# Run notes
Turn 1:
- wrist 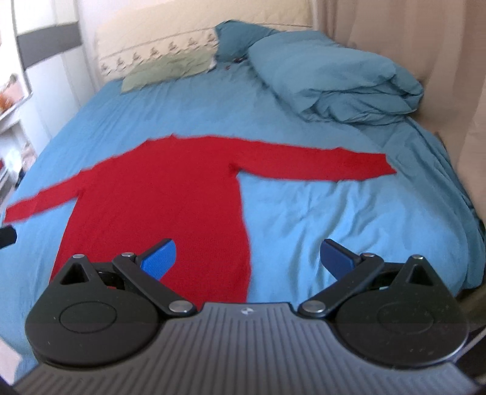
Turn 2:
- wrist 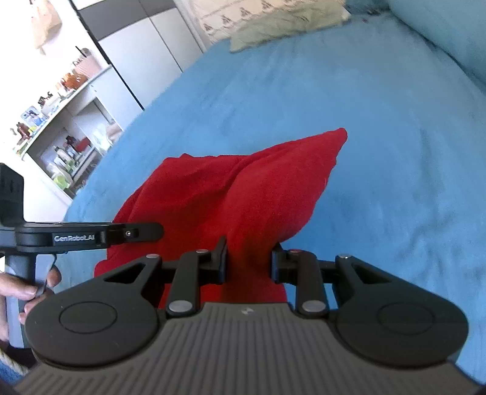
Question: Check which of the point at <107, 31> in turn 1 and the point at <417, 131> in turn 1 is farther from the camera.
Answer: point at <107, 31> in turn 1

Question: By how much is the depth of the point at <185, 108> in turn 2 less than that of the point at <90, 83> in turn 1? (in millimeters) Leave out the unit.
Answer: 708

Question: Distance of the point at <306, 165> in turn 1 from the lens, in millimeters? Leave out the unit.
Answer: 526

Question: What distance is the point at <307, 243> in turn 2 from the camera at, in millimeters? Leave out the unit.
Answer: 249

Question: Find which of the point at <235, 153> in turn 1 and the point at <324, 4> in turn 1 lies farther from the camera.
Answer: point at <324, 4> in turn 1

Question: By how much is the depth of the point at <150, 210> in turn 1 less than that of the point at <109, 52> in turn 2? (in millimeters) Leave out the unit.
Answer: 390

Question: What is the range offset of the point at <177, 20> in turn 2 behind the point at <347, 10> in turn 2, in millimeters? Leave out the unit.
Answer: 428

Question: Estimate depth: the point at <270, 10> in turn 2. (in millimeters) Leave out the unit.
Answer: 1041

